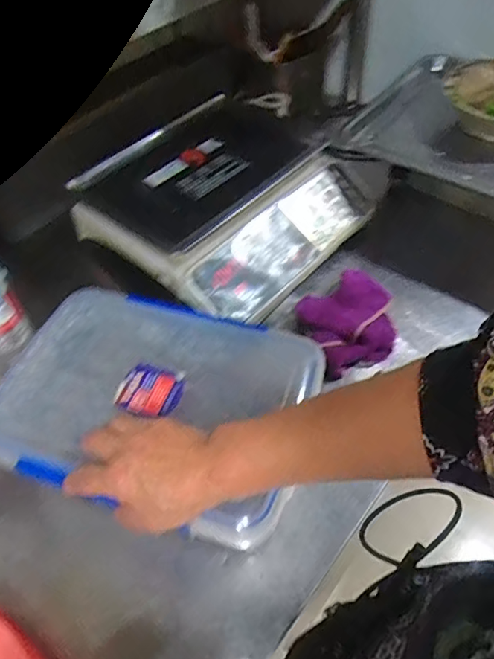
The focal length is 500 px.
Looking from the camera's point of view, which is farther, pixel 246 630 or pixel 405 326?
pixel 405 326

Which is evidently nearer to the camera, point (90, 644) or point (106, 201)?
point (90, 644)

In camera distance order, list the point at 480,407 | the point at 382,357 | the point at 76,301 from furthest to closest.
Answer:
the point at 382,357, the point at 76,301, the point at 480,407

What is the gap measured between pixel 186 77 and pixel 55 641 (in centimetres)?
88.7

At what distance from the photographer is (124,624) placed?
47.5 centimetres

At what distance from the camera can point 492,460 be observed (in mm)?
280

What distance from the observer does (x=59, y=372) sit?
0.518m

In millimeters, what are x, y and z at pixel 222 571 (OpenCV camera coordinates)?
(-24, 243, 501)

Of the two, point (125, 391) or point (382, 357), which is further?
point (382, 357)

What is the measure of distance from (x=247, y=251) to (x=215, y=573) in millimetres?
396

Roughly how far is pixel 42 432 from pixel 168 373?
131 mm

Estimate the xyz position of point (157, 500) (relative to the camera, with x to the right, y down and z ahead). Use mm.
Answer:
(-66, 125, 367)

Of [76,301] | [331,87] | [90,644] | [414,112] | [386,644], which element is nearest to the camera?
[386,644]

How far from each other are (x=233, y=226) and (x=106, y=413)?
32.5cm

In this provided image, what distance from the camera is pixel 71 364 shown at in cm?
52.5

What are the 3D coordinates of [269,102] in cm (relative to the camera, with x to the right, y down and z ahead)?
(4.5, -45.2, 99.2)

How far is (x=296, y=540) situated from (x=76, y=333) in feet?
1.046

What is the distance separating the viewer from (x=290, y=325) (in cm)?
67.3

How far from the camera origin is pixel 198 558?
0.512 meters

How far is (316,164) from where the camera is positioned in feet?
2.467

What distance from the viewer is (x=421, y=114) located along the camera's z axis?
2.455ft

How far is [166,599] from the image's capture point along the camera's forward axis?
1.603 ft
